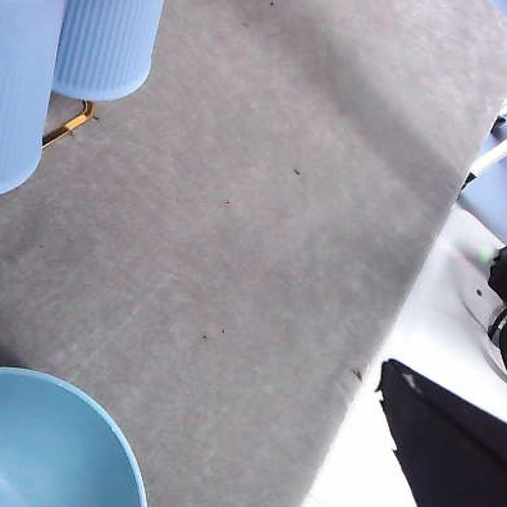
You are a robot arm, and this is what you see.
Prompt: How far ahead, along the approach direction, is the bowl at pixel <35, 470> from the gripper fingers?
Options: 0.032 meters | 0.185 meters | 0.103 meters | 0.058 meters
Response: 0.103 meters

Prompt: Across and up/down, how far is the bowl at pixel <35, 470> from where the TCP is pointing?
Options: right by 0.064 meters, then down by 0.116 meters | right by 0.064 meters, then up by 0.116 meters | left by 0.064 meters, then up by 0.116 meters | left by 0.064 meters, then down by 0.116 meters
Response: left by 0.064 meters, then down by 0.116 meters

